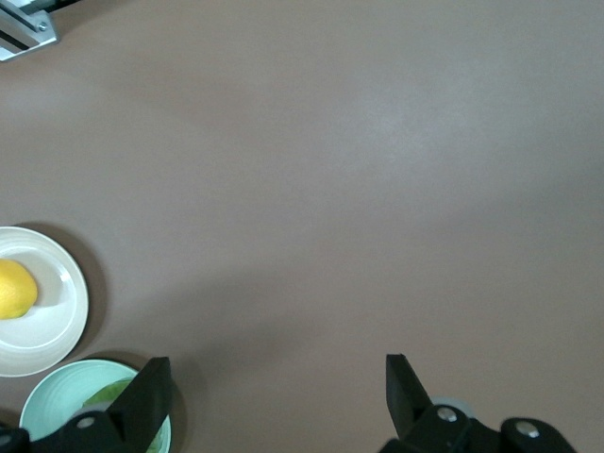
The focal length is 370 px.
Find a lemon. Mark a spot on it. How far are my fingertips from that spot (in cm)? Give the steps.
Where the fingertips would meet: at (280, 361), depth: about 16.4 cm
Lemon: at (15, 289), depth: about 44.0 cm
Forward = object depth - fingertip depth = 44.0 - 16.4 = 27.6 cm
Right of the fingertips: about -34.1 cm
Down from the fingertips: about 1.5 cm
Total distance = sqrt(forward^2 + right^2 + down^2) = sqrt(27.6^2 + (-34.1)^2 + 1.5^2) = 43.9 cm
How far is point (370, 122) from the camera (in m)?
0.492
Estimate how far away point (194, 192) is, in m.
0.493
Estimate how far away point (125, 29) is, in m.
0.481
